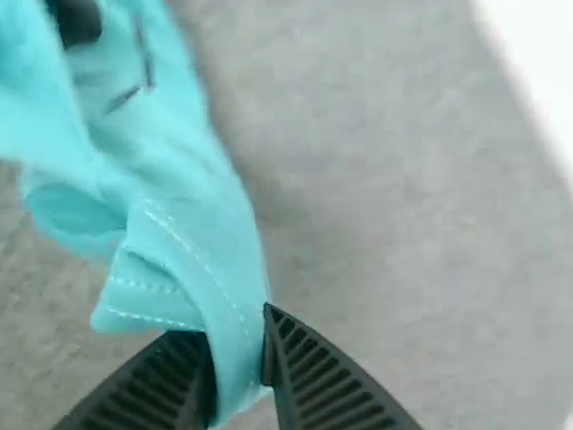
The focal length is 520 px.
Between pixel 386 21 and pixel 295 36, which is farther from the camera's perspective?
pixel 386 21

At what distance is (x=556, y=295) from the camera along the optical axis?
19.76 inches

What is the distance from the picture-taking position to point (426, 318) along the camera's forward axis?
41.9 cm

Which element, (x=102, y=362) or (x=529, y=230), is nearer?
(x=102, y=362)

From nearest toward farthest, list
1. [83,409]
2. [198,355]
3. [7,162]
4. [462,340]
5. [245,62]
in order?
[83,409]
[198,355]
[7,162]
[245,62]
[462,340]

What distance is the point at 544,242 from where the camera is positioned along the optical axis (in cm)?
49.1

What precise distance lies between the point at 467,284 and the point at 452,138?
124mm

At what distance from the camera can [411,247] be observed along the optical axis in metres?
0.408

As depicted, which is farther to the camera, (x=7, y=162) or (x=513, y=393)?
(x=513, y=393)

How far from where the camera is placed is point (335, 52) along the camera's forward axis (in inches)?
14.40

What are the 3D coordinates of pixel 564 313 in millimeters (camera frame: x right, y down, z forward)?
(271, 97, 509)

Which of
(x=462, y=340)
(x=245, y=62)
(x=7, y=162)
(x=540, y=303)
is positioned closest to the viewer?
(x=7, y=162)

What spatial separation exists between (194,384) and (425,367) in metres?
0.353

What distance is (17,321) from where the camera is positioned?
0.884 feet

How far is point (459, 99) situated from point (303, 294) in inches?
8.19

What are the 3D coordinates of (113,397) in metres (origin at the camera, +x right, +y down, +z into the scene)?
(-0.031, 0.033, 0.093)

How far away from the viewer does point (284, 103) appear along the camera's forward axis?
1.139 ft

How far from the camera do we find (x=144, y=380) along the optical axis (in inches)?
3.95

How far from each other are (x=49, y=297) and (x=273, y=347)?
0.201 m

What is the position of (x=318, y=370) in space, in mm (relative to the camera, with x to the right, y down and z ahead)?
(6, 31, 104)

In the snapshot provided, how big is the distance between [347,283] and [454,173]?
136mm

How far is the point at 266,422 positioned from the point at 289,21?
0.873 ft

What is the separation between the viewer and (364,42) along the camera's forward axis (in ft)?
1.239
